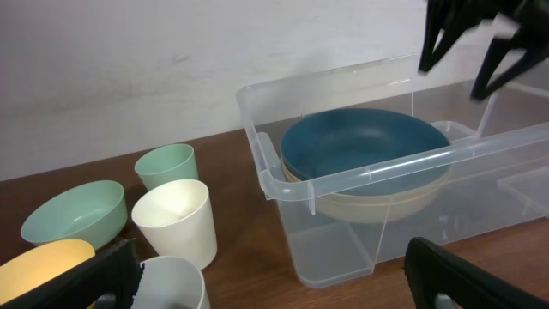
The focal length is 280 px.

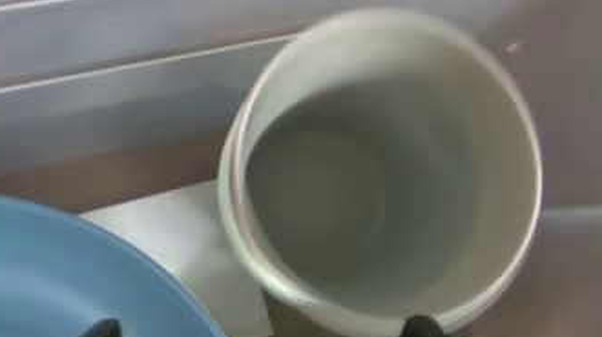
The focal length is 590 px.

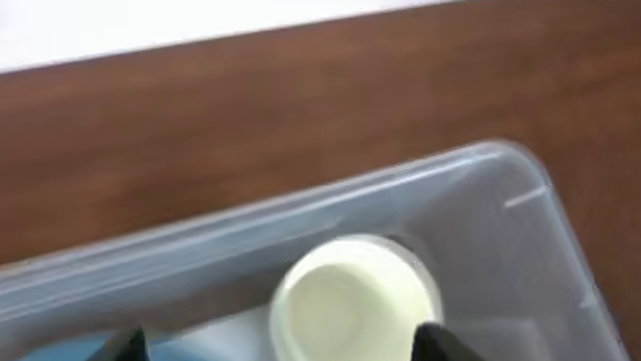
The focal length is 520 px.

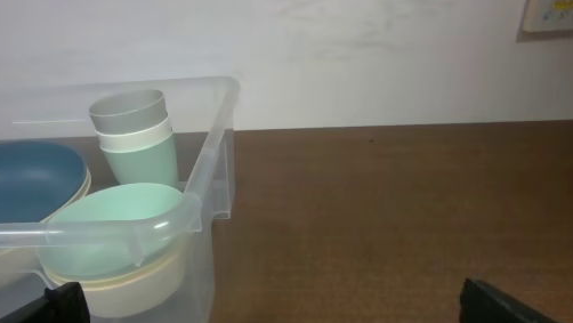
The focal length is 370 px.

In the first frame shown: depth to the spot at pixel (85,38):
49.2 cm
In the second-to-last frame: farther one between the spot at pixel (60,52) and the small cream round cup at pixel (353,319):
the spot at pixel (60,52)
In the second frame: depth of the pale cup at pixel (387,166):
27.3 cm
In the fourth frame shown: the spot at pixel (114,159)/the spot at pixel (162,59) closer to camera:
the spot at pixel (114,159)
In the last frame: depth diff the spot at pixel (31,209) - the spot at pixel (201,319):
12.3 cm
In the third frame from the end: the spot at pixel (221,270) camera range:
25.6 cm
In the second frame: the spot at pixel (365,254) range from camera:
27.4 cm
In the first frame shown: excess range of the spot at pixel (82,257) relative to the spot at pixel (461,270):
22.7 cm
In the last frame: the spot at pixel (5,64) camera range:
58.1 cm
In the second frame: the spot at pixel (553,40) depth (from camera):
21.6 cm
